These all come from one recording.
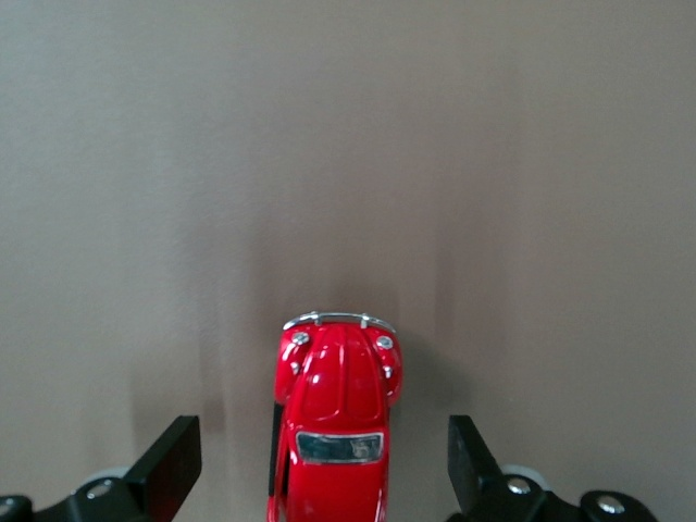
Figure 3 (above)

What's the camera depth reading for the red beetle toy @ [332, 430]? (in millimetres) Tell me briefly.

Close to 127 millimetres.

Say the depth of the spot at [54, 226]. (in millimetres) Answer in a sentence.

The depth is 148 millimetres.

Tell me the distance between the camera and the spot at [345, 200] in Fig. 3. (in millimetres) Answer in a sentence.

That's 163 millimetres.

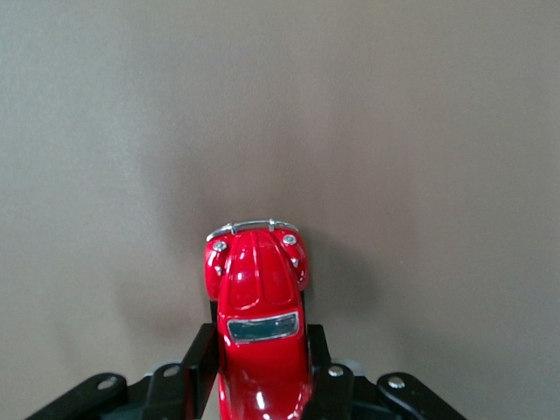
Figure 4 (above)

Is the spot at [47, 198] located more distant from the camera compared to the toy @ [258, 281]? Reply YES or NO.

YES

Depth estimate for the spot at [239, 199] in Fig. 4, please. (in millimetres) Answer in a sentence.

It's roughly 160 millimetres from the lens.

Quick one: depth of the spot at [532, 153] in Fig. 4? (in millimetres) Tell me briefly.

Close to 182 millimetres.

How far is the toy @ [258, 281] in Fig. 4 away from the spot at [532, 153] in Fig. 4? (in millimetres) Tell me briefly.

Estimated: 165 millimetres.

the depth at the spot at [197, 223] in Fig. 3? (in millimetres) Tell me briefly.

Maybe 155 millimetres.

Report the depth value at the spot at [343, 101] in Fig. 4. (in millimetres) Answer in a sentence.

That's 163 millimetres.

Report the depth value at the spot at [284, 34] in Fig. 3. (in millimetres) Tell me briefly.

Close to 155 millimetres.

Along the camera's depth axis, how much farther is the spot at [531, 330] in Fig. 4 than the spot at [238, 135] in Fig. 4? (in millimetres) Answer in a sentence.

The gap is 39 millimetres.

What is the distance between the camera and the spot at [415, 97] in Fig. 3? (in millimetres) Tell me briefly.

Looks like 164 millimetres.

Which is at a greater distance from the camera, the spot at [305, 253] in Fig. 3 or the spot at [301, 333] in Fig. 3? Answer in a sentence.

The spot at [305, 253] in Fig. 3, it's more distant.

